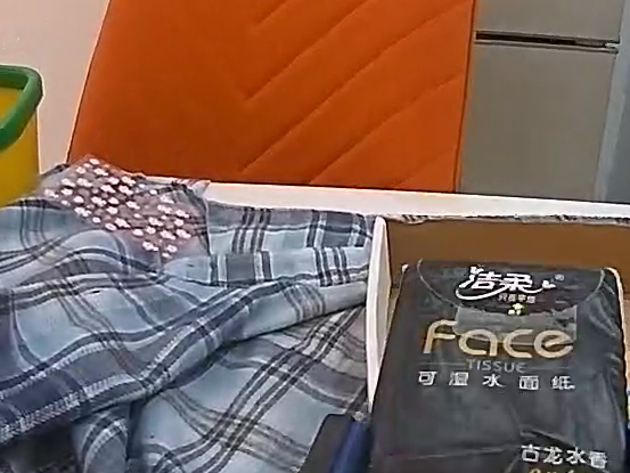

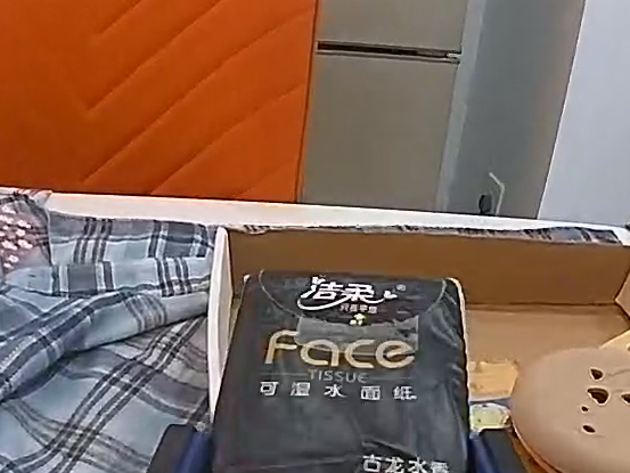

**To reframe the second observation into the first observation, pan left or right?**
Left

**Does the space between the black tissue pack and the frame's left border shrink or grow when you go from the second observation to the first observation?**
Grow

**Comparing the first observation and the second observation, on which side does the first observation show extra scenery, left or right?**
Left

